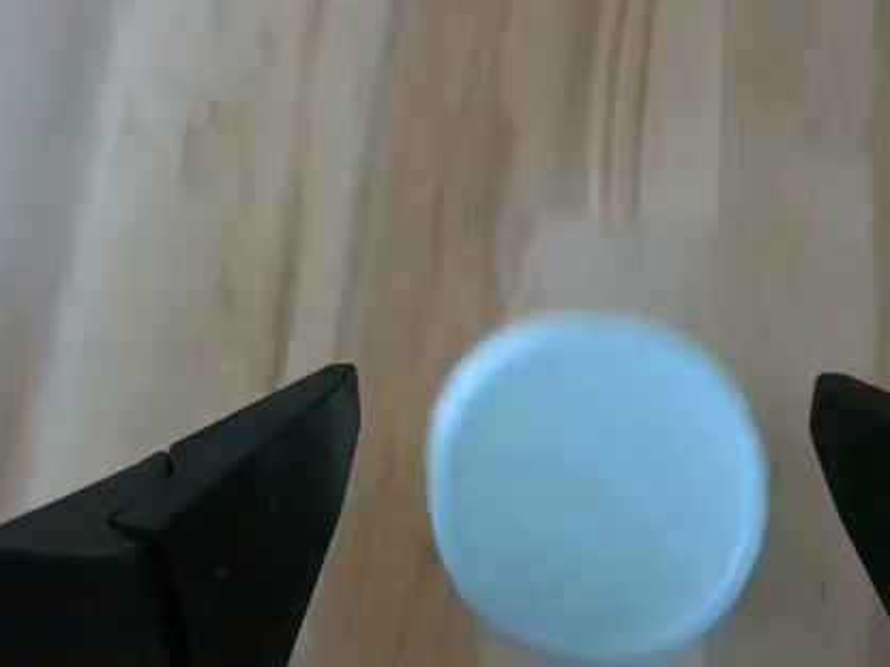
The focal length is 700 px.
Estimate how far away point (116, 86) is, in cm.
15.1
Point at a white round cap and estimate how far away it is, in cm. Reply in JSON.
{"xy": [599, 462], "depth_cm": 7.4}
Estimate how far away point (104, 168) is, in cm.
14.8
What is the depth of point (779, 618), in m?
0.137
